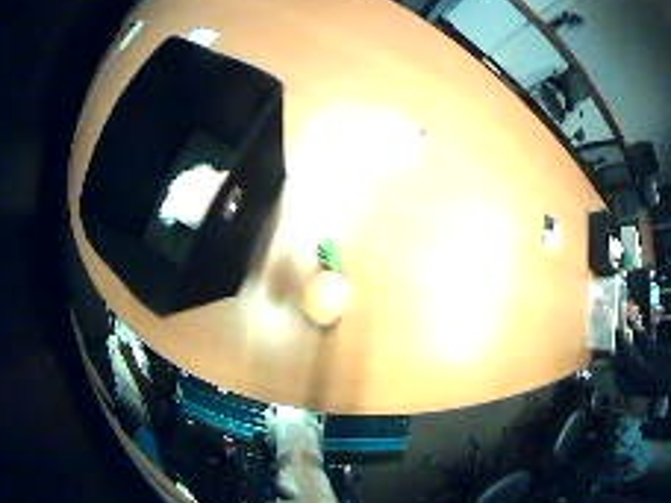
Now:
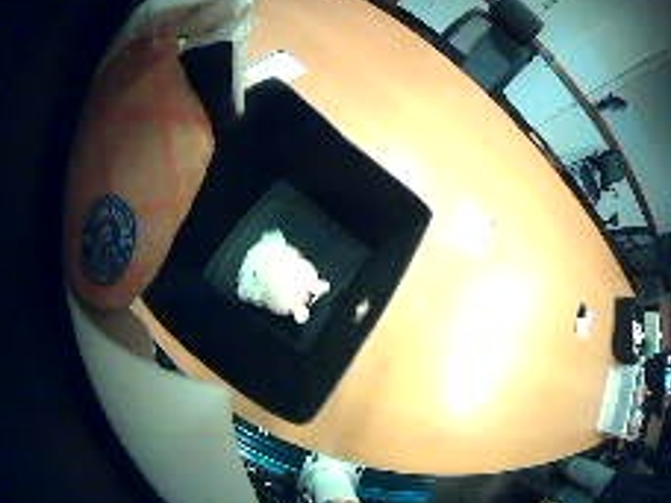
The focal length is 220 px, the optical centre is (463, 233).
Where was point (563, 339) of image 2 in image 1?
[531, 254]
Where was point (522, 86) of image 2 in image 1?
[470, 15]
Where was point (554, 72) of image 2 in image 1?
out of view
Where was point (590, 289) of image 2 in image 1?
[556, 202]
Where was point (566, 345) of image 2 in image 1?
[535, 260]
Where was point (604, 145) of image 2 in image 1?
[563, 63]
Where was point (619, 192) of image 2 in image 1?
[584, 111]
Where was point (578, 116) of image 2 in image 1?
[532, 36]
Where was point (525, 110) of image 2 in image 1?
[477, 39]
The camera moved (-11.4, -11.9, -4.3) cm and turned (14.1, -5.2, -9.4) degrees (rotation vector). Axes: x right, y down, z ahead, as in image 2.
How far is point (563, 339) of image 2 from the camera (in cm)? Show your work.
Match in image 1: (531, 254)
Lens distortion: too large to triangulate
Estimated depth ~ 81.9 cm
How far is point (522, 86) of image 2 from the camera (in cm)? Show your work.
Match in image 1: (470, 15)
Lens distortion: too large to triangulate
Estimated depth ~ 219.2 cm
